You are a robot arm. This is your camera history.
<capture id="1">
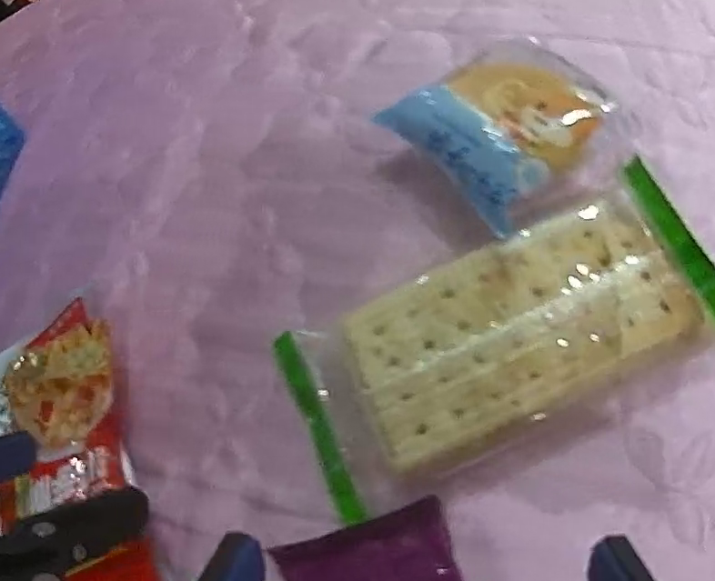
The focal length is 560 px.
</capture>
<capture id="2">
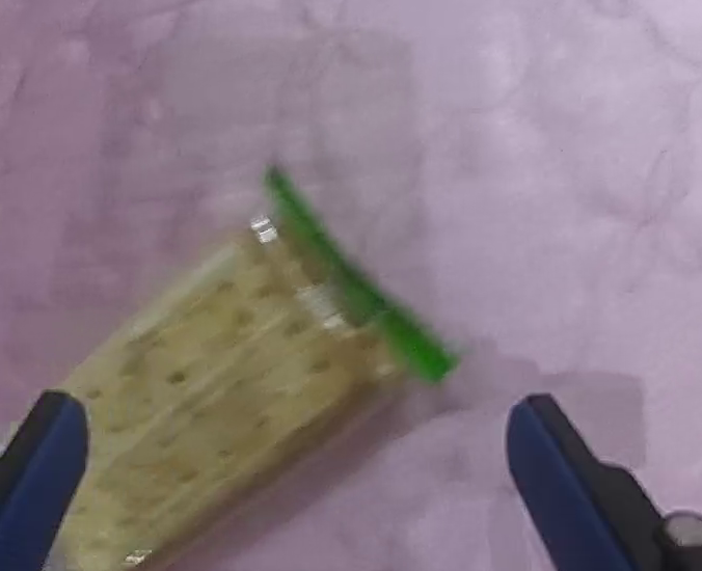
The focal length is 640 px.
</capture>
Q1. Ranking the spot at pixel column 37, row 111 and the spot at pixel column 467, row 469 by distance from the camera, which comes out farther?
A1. The more distant is the spot at pixel column 37, row 111.

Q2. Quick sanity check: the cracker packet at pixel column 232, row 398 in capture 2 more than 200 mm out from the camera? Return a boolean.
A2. False

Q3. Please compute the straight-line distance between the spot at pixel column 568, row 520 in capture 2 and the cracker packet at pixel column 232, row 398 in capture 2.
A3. Somewhere around 86 mm.

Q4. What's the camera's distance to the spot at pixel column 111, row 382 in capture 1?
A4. Roughly 196 mm.

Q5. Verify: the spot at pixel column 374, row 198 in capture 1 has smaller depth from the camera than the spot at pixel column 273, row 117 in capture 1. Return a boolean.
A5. True

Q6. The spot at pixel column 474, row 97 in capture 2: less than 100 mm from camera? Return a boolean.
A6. False

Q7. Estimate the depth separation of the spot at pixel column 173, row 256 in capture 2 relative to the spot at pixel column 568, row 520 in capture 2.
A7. About 87 mm further away.

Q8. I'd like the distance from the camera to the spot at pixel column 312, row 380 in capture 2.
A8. Roughly 144 mm from the viewpoint.

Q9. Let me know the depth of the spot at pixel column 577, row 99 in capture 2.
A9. 154 mm, roughly.

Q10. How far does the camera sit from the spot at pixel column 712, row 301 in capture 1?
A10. Around 137 mm.

